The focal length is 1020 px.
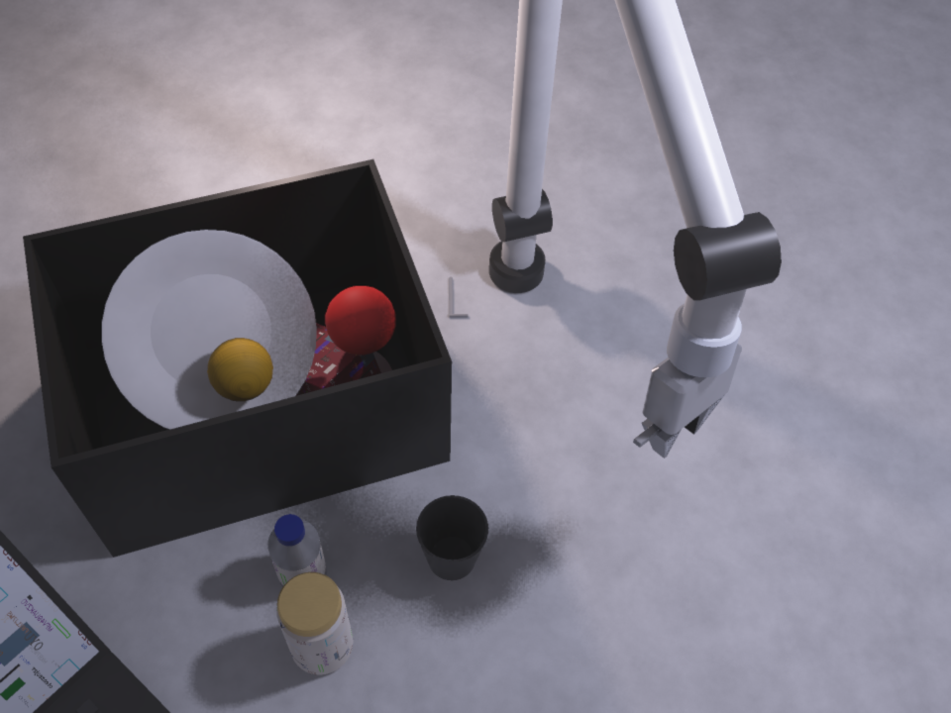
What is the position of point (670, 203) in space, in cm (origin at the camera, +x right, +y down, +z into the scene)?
(28.1, -22.1, 147.1)

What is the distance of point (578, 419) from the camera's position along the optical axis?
1267 mm

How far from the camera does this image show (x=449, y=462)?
1.23m

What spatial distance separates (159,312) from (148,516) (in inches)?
8.71

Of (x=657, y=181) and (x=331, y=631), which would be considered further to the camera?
(x=657, y=181)

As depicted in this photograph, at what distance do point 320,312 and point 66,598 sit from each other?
1.521ft

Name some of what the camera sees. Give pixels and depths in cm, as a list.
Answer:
- jar (315,623): 97.7 cm
- bottle (295,549): 105.0 cm

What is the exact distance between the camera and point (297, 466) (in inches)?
44.05

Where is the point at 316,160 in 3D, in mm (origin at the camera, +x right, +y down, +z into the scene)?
(-234, -288, 1497)

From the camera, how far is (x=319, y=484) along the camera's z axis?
3.835ft

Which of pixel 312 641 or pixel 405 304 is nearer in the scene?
pixel 312 641

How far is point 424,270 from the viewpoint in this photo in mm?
1389

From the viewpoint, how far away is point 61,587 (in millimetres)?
1128

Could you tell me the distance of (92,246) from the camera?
3.794ft

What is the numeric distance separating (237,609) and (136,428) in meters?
0.27

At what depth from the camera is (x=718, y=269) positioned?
2.499 feet

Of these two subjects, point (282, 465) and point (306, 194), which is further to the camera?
point (306, 194)

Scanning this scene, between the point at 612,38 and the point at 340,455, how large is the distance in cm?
91.2
